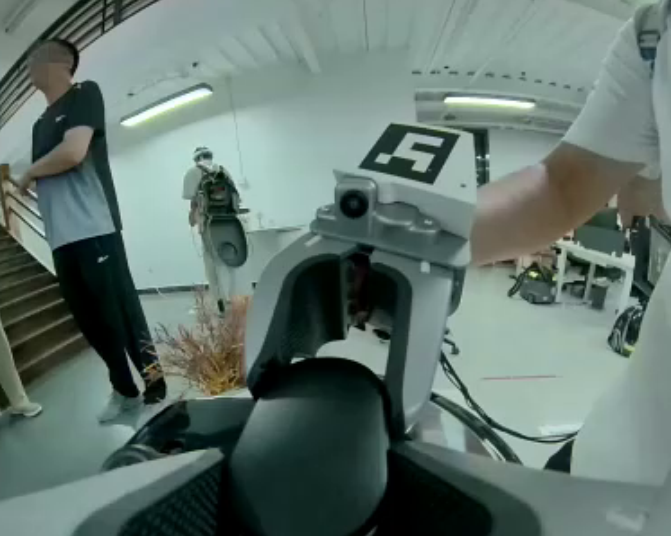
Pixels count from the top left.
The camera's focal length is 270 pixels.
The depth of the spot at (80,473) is 0.638 m.
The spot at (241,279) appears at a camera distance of 2.742 m.
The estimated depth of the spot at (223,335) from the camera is 0.409 m.
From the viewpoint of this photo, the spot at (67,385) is 1.203 m away.
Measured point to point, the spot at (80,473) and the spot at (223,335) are 1.197 m apart.
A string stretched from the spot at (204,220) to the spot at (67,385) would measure 1.632 m.
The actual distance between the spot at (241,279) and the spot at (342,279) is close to 2.757 m.
